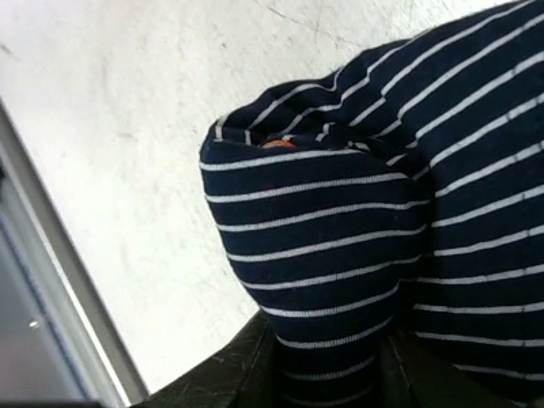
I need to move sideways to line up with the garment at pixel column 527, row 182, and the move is 1.4 inches to the right.
